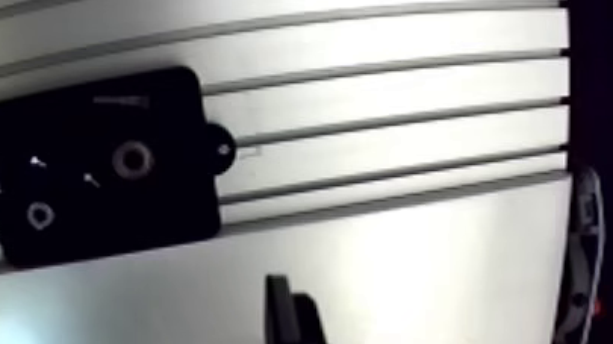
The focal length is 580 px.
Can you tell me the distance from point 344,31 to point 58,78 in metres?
0.247

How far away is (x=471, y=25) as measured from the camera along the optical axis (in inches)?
20.35

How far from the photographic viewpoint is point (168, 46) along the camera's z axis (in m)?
0.466

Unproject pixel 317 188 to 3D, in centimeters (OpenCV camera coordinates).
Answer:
(1.0, 1.5, 53.5)

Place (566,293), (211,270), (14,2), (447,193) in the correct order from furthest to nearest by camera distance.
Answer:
(566,293)
(447,193)
(211,270)
(14,2)

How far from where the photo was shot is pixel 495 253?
1.921 feet

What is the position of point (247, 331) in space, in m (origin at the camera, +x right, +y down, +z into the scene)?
(-0.057, 0.156, 0.553)

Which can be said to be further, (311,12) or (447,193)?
(447,193)

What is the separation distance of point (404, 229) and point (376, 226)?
0.031 meters

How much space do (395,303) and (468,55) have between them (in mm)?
256

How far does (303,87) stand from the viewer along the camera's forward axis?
501mm

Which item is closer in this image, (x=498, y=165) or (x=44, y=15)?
(x=44, y=15)

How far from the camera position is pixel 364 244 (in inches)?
21.68

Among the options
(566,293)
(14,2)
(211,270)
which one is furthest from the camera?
(566,293)

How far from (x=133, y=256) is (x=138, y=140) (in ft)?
0.365

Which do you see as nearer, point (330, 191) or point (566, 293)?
point (330, 191)

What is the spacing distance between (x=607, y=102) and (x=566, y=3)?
1.319m

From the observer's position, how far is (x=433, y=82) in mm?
525

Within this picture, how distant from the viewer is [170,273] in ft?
1.699

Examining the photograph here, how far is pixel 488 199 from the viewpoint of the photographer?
564 millimetres

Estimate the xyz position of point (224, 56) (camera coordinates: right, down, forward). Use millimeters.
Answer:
(-67, -97, 478)

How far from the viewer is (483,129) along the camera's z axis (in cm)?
55.1

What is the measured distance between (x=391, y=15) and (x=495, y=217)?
8.98 inches
